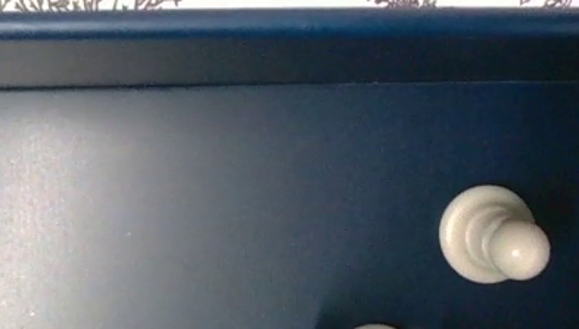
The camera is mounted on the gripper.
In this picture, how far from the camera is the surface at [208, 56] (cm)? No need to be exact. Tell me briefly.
The distance from the camera to the surface at [208, 56] is 7 centimetres.

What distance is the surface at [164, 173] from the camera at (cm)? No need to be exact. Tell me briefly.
The depth of the surface at [164, 173] is 11 centimetres.

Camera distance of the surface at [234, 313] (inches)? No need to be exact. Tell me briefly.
In camera coordinates, the surface at [234, 313] has a depth of 4 inches.

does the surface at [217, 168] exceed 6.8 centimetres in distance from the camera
yes

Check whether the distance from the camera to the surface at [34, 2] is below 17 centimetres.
yes

